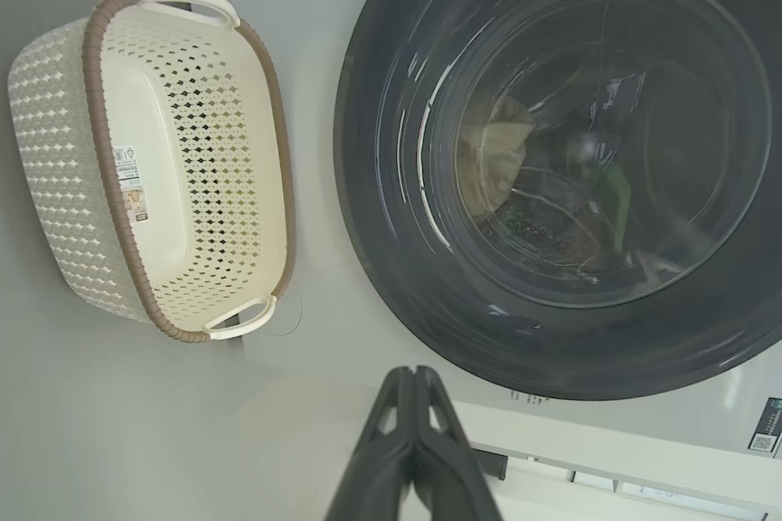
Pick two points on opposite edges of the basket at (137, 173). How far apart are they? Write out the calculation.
Real size ≈ 23.8 cm
Opposite edges: (30, 189), (287, 152)
Size in the image = √((287 - 30)² + (189 - 152)²) = 260 px
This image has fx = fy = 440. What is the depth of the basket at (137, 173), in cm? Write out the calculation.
Distance from the camera = focal length × real size / size in the image = 440 × 23.8 / 260 = 40.3 cm
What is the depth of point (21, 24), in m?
0.369
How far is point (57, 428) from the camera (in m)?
0.436
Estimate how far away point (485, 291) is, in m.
0.488
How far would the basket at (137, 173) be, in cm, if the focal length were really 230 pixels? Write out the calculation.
Distance from the camera = focal length × real size / size in the image = 230 × 23.8 / 260 = 21.1 cm
